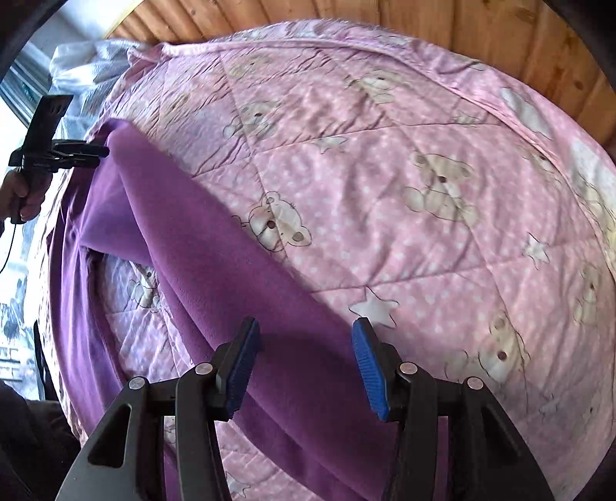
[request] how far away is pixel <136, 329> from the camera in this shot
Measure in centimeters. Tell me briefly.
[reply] In this image, the depth of pixel <136, 329> is roughly 15.4cm.
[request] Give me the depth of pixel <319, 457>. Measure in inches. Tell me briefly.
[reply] The depth of pixel <319, 457> is 3.5in.
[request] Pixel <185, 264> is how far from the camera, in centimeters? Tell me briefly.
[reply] From the viewpoint of this photo, pixel <185, 264> is 12.5cm away.
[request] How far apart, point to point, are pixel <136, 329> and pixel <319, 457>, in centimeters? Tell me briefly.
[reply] The distance separating pixel <136, 329> and pixel <319, 457> is roughly 16.6cm.
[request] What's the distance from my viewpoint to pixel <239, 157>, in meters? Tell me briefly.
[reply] The camera is separated from pixel <239, 157> by 0.172m.
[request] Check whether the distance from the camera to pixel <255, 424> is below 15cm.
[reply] yep
